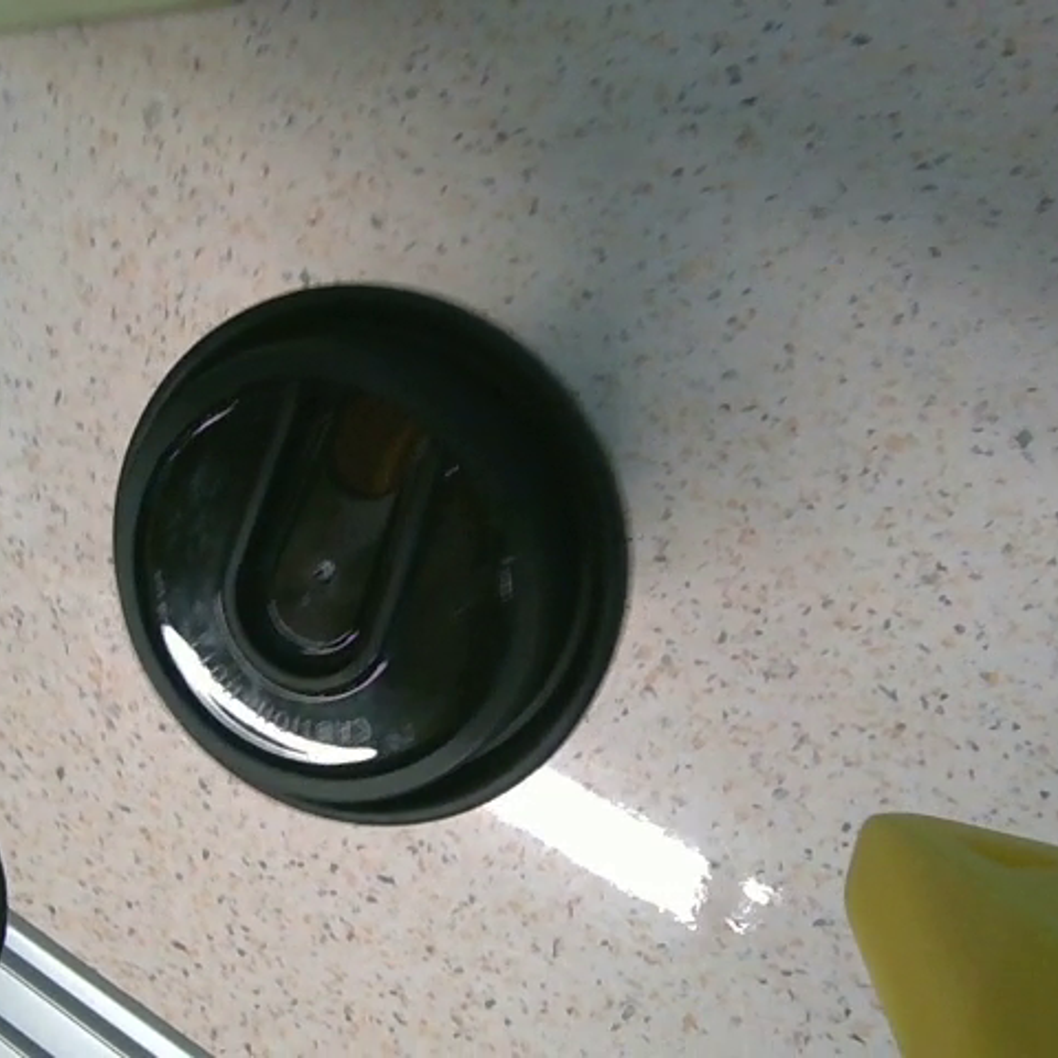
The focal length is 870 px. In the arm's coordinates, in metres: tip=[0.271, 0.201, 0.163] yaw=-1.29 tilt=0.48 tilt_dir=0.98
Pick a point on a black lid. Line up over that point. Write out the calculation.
Black lid: at (371, 556)
Spot straight below the gripper: (493, 755)
Error right in the image ≈ -0.018 m
Error up in the image ≈ 0.028 m
Image right, in the arm's axes = (cos(yaw), sin(yaw)) = (cos(-1.29), sin(-1.29)) = (0.277, -0.961)
Image up, in the arm's axes = (-sin(yaw), cos(yaw)) = (0.961, 0.277)
Move = error right × image right + error up × image up = -0.018 × (0.277, -0.961) + 0.028 × (0.961, 0.277) = (0.022, 0.025) m
Target = tip + move = (0.271, 0.201) + (0.022, 0.025) = (0.293, 0.226) m
Length of the move = √(0.022² + 0.025²) = 0.033 m
Lined up already (within 0.02 m)? 0.033 ≥ 0.02, so no
